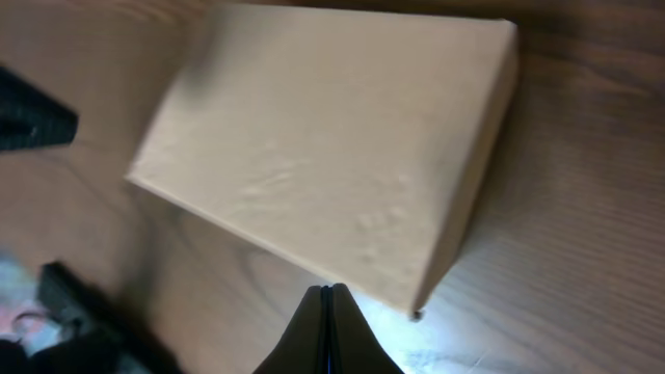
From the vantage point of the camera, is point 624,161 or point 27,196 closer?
point 624,161

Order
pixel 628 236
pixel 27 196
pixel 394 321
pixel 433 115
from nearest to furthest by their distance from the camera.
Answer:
pixel 433 115, pixel 628 236, pixel 394 321, pixel 27 196

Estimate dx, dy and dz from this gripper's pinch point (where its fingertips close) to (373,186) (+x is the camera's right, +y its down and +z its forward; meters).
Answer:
(0.022, -0.034, 0.075)

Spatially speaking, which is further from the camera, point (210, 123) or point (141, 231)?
point (141, 231)

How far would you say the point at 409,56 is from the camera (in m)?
0.163

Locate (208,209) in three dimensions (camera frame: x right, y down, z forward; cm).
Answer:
(-8.0, 1.6, 22.3)

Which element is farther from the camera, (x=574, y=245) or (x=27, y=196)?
(x=27, y=196)

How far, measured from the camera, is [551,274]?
22.0 centimetres

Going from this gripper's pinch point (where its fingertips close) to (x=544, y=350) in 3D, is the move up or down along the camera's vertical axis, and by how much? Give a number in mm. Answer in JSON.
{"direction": "down", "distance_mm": 74}

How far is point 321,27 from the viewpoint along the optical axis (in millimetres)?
187

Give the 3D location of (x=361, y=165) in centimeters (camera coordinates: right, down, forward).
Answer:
(1.6, -1.0, 17.3)

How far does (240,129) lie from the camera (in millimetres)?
212

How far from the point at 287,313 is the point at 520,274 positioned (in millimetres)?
201

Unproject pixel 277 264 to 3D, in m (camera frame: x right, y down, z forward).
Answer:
(-0.049, 0.076, 0.324)

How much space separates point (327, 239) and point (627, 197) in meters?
0.184

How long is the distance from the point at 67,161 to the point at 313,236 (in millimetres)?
520

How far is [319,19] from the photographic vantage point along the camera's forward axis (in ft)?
0.620

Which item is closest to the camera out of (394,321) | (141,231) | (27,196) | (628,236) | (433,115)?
(433,115)

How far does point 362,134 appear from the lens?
173 mm

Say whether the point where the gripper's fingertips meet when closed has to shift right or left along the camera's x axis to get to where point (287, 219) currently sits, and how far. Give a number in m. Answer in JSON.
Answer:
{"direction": "left", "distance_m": 0.024}

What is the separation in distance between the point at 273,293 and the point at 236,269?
51mm

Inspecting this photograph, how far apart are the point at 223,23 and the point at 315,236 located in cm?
15.5

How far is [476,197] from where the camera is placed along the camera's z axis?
9.53 inches

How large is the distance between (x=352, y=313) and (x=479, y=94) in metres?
0.119

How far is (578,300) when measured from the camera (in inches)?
8.37

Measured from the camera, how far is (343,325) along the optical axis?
6.7cm

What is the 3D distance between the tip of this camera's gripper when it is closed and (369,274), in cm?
7.8
